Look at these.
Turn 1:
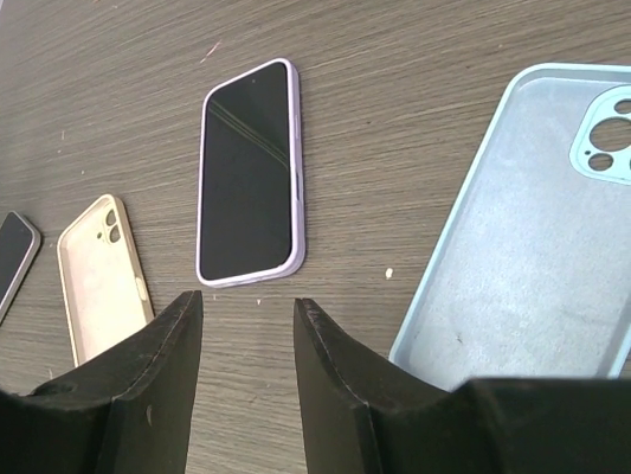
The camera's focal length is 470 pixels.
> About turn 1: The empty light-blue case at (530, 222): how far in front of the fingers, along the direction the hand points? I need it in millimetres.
63 mm
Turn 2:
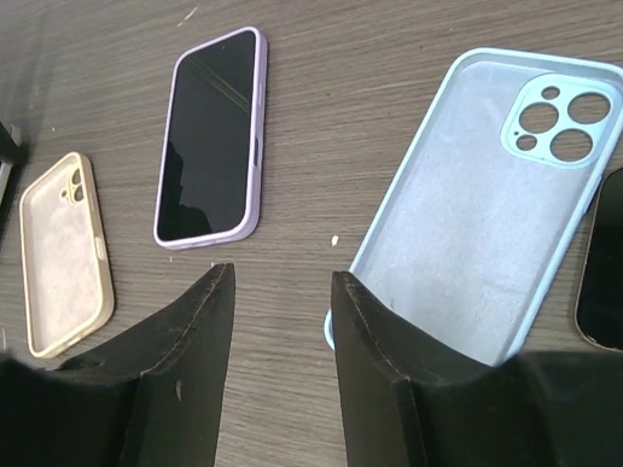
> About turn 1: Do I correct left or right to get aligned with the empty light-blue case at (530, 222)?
right
